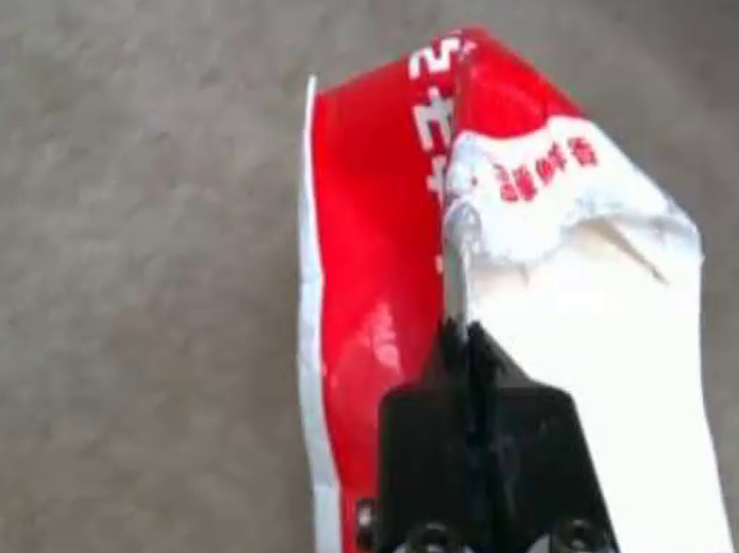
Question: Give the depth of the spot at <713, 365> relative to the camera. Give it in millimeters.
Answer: 353 millimeters

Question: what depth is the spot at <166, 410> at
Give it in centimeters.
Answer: 23.0 centimeters

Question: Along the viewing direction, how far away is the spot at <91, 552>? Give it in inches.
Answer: 8.1 inches

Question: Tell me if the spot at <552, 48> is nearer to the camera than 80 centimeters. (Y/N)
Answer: Y

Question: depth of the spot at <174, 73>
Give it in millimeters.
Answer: 272 millimeters

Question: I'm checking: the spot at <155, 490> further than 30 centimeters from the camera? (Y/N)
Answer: N

